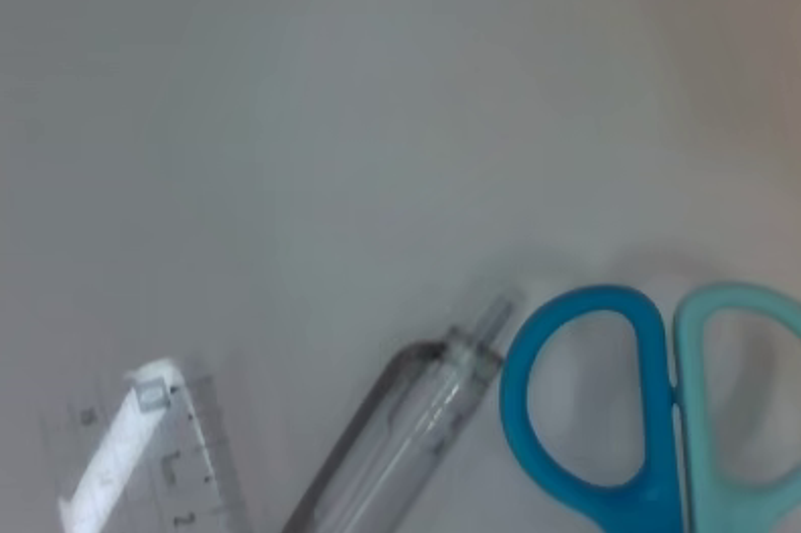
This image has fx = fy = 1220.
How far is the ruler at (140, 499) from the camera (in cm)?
19.7
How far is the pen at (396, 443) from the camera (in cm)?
20.5
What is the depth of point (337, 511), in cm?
20.1
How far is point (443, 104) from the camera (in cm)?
22.4
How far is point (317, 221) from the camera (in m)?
0.221
